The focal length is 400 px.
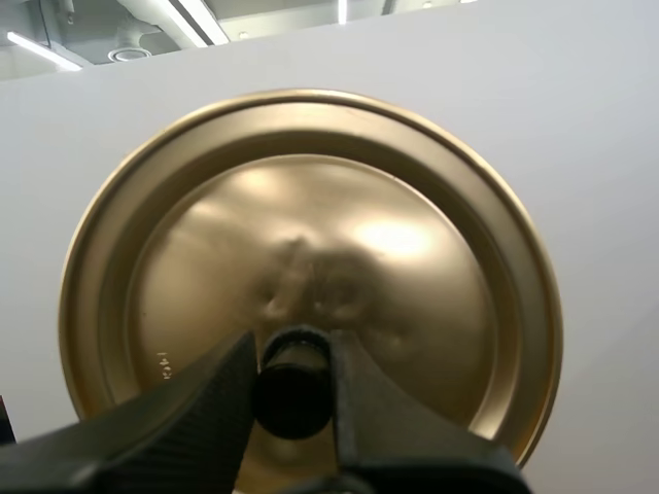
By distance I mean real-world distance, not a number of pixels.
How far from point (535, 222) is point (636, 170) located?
0.137m

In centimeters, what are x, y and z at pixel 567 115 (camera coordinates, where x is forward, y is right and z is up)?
(47.9, 27.9, 15.8)

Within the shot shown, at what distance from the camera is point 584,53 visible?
1.547 feet

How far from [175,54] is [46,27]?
450.2cm

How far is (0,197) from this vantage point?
490mm

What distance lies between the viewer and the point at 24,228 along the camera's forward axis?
0.494 metres

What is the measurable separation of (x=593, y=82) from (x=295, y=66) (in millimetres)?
358

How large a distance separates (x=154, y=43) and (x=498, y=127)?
4.115m

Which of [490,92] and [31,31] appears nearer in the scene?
[490,92]

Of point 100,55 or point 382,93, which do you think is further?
point 100,55

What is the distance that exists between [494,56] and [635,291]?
0.342 metres

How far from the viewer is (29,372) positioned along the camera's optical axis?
513 mm

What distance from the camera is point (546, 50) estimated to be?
1.550 feet

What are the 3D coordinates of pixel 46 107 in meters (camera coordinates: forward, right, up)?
(0.480, -0.351, 0.168)

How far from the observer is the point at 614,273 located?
0.497 meters

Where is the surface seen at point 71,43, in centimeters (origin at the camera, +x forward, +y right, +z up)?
(375.0, -251.0, 191.8)

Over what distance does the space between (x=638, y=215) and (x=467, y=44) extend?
29.7cm

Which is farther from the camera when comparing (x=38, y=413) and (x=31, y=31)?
(x=31, y=31)

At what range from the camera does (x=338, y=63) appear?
477 millimetres

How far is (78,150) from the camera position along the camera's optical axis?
484mm

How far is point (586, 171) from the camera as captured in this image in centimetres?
48.5
